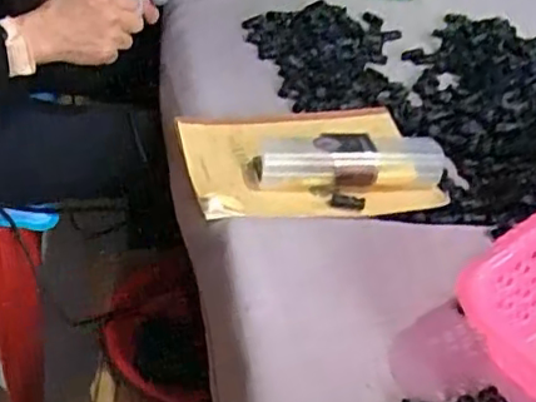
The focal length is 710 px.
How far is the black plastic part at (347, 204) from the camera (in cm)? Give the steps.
Edges: (329, 200), (365, 206)
True size ≈ 3.0 cm
Size in the image = sqrt((365 - 329)^2 + (206 - 200)^2) = 36 px
Depth = focal length * true size / size in the image = 710 * 3.0 / 36 = 59.2 cm
